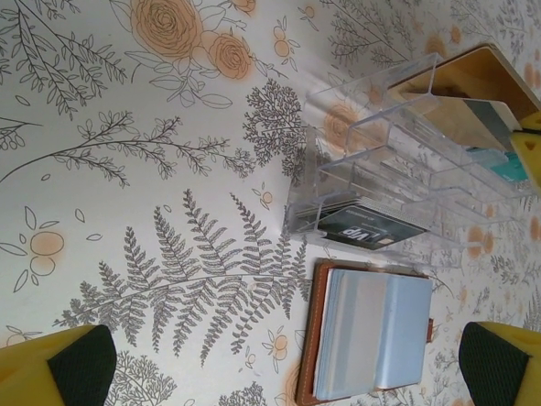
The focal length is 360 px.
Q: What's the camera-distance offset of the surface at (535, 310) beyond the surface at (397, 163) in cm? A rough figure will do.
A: approximately 23 centimetres
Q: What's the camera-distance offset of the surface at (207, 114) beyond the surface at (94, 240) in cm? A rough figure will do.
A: approximately 4 centimetres
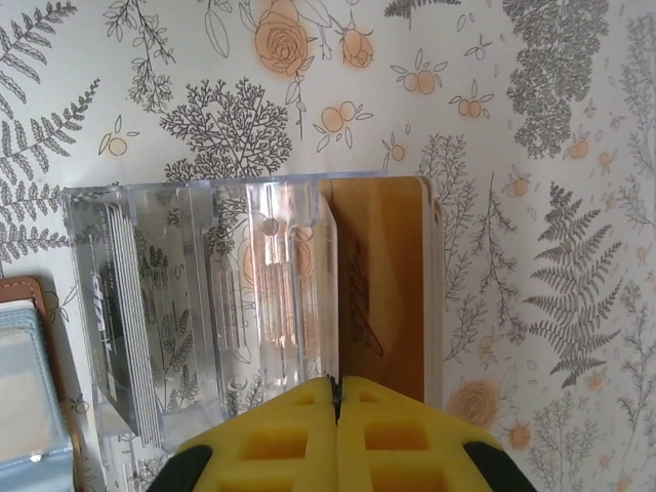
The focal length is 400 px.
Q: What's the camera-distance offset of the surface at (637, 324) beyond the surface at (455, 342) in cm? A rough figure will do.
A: approximately 7 centimetres
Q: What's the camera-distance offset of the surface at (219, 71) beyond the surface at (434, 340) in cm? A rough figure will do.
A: approximately 8 centimetres
